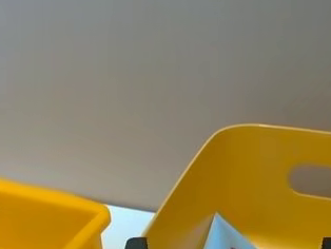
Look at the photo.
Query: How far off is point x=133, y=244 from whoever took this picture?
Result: Somewhere near 159 millimeters.
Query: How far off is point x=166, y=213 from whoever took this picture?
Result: Somewhere near 240 millimeters.
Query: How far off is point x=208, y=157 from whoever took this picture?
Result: Somewhere near 311 millimeters.
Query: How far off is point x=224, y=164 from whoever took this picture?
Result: Somewhere near 333 millimeters.
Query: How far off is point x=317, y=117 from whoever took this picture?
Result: Somewhere near 333 millimeters.
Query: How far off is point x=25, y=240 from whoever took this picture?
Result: Somewhere near 363 millimeters.
